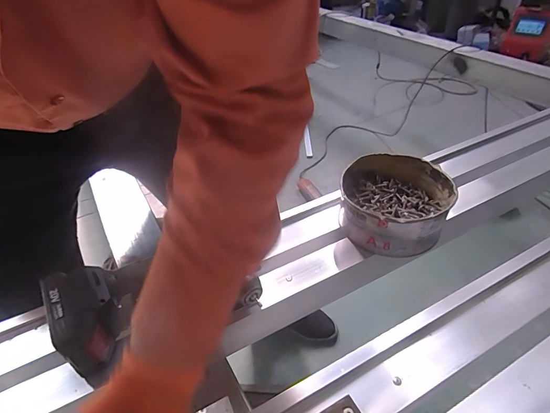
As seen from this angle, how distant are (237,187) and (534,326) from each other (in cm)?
123.0

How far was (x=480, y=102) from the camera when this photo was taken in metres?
2.00

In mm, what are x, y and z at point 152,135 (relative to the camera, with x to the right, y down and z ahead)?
(-211, -122, 588)

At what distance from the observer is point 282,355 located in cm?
100.2

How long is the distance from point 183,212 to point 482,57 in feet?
5.59

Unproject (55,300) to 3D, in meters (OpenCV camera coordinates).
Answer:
(-0.242, 0.103, 0.377)

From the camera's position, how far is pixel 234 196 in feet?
0.82

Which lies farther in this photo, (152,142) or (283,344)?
(283,344)

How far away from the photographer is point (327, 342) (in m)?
1.03

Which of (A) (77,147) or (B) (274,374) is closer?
(A) (77,147)

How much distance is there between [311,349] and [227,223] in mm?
877

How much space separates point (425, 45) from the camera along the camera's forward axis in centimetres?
173.8

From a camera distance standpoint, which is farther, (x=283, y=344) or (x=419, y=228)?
(x=283, y=344)

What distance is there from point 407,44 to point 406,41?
0.060ft

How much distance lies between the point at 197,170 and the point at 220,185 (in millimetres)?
20

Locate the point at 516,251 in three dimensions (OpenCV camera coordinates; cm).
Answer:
(96.4, 18.0, 136.2)

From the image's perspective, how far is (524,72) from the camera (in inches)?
52.76

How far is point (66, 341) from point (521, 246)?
62.72 inches

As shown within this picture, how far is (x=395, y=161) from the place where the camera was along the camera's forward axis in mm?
591

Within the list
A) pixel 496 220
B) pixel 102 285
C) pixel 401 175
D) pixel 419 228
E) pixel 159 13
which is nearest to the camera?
pixel 159 13

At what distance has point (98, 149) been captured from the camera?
1.807ft

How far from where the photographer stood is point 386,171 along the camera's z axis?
59.5cm

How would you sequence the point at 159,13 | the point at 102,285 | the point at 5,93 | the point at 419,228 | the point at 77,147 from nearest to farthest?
the point at 159,13 < the point at 5,93 < the point at 102,285 < the point at 419,228 < the point at 77,147
